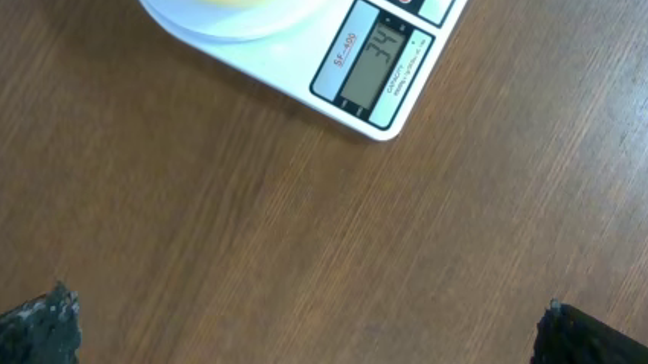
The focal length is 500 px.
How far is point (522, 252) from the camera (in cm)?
30.9
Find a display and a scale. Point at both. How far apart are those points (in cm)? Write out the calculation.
Display: at (380, 52), depth: about 30.7 cm
Scale: at (342, 41), depth: about 30.6 cm
Gap in the image plane: about 2.4 cm
Depth gap = 30.7 - 30.6 = 0.1 cm
Distance = sqrt(gap in the image plane^2 + depth gap^2) = sqrt(2.4^2 + 0.1^2) = 2.4 cm
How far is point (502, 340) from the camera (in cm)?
30.5
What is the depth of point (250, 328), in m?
0.316
